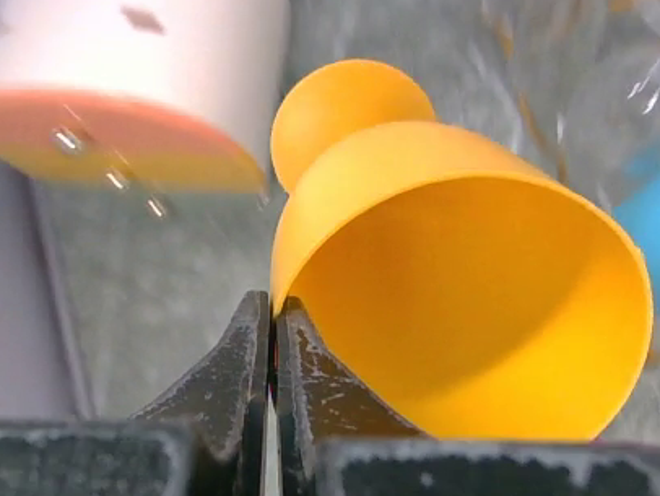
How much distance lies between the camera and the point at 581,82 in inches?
23.38

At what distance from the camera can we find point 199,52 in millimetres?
418

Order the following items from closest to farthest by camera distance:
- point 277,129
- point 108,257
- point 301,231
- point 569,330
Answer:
1. point 301,231
2. point 569,330
3. point 277,129
4. point 108,257

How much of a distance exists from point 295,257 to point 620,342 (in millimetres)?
78

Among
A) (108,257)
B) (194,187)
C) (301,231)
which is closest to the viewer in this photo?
(301,231)

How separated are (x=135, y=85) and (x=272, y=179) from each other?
0.241 m

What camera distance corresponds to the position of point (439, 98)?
2.015 feet

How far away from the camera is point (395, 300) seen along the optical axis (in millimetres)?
192

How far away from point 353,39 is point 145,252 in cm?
30.1

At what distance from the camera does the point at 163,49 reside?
0.404 m

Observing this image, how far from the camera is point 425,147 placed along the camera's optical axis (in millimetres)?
144

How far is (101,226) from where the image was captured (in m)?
0.643

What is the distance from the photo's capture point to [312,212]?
14.0cm

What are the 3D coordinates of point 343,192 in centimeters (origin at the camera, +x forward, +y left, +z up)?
(13.6, -0.3, 1.2)

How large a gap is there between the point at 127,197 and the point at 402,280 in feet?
1.676

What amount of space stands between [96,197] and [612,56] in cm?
52.1

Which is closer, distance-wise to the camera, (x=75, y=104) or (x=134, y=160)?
(x=75, y=104)

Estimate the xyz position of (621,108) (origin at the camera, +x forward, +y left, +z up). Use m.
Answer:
(0.583, -0.260, 0.125)

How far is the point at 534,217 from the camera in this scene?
17.0 centimetres

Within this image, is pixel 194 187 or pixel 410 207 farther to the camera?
pixel 194 187

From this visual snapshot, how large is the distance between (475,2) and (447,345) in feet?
1.745

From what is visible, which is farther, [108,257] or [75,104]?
[108,257]

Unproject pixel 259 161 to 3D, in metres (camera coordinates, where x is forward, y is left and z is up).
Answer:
(0.481, 0.054, 0.066)
